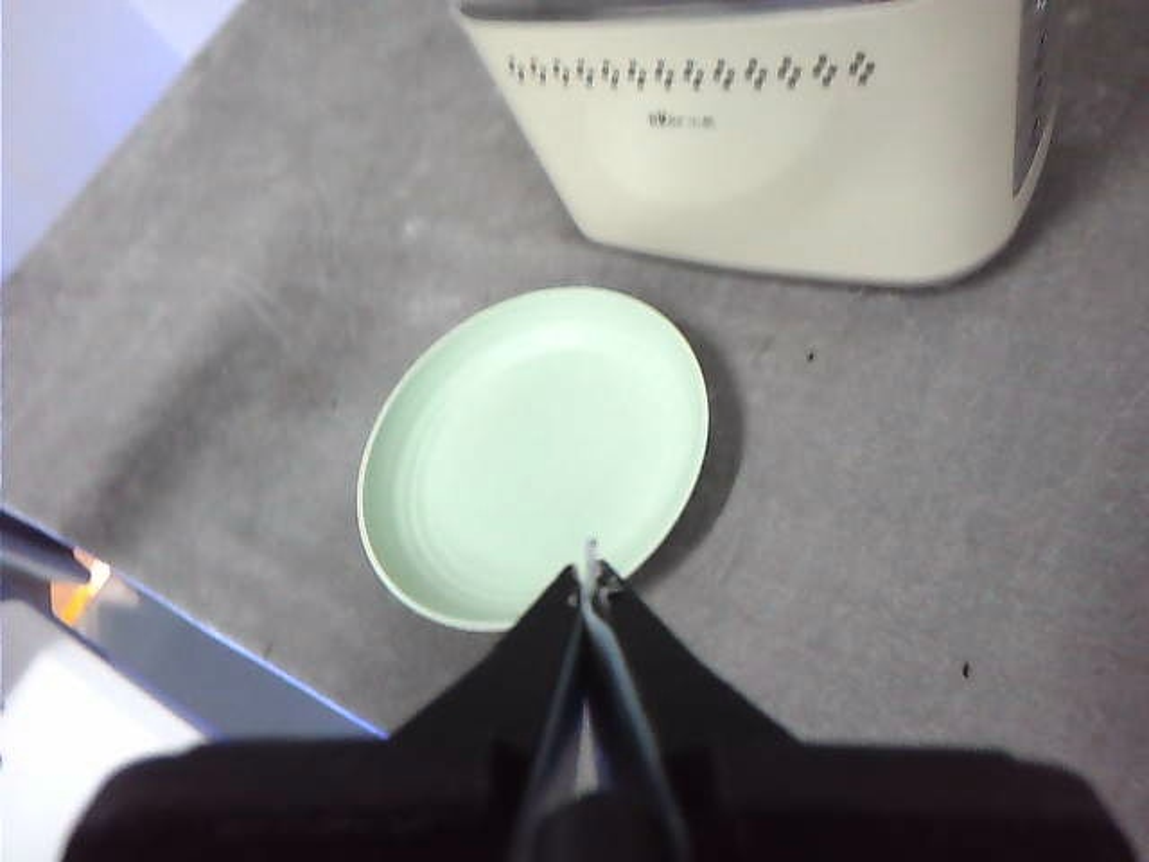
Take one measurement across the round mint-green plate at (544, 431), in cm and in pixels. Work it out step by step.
Physical size: about 19.7 cm
Opposite edges: (359, 528), (703, 377)
Size in the image = sqrt((703 - 359)^2 + (528 - 377)^2) = 376 px
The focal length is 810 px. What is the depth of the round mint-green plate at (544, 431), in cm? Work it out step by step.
Depth = focal length * physical size / size in the image = 810 * 19.7 / 376 = 42.4 cm
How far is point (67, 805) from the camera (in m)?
0.439
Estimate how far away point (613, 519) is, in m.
0.399
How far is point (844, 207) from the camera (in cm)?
35.7
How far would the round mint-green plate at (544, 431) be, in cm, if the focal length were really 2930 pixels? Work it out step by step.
Depth = focal length * physical size / size in the image = 2930 * 19.7 / 376 = 153.5 cm
